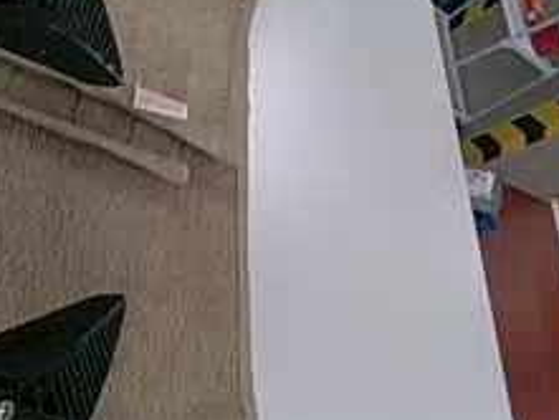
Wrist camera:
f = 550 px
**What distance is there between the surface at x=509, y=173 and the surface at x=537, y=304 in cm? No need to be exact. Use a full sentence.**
The estimated distance from the surface at x=537, y=304 to the surface at x=509, y=173 is 61 cm.

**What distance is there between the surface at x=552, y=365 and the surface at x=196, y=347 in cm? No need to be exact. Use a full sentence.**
The estimated distance from the surface at x=196, y=347 to the surface at x=552, y=365 is 248 cm.

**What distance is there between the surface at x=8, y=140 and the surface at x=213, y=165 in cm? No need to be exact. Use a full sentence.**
The estimated distance from the surface at x=213, y=165 to the surface at x=8, y=140 is 10 cm.

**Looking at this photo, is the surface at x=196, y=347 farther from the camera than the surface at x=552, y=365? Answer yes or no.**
No

